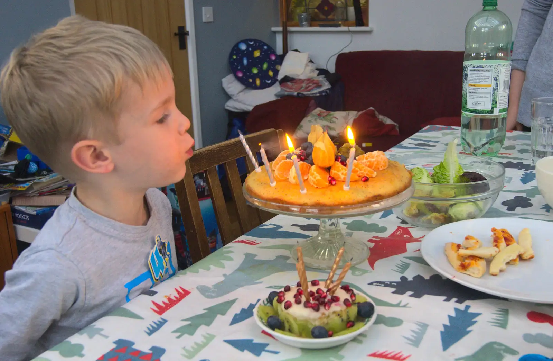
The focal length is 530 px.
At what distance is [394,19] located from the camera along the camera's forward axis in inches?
178

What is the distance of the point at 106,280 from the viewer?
959mm

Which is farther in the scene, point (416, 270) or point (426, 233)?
point (426, 233)

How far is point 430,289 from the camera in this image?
0.85 meters

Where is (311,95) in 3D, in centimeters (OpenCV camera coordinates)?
(28, -67, 420)

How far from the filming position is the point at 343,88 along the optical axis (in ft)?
14.4

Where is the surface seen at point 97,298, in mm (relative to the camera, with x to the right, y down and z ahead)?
(-318, 208, 938)

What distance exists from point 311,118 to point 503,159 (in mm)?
2336

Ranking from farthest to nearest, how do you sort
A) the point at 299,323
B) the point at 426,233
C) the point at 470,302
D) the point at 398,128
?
the point at 398,128
the point at 426,233
the point at 470,302
the point at 299,323

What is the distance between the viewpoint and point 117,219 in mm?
1008

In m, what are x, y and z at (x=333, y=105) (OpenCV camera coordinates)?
(0.46, -0.61, 4.31)

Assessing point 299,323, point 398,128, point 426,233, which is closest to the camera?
point 299,323

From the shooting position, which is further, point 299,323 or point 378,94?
point 378,94

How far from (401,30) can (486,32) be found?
2638mm

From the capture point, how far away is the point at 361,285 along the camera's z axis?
87 cm

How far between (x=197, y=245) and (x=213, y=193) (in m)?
0.15

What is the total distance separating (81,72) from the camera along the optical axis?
848mm

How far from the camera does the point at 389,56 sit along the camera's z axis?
426 cm

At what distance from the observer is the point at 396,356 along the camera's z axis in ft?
2.20

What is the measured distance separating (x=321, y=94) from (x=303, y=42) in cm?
98

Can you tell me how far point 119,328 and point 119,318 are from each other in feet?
0.09

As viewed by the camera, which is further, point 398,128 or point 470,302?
point 398,128

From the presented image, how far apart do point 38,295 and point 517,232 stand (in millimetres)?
857
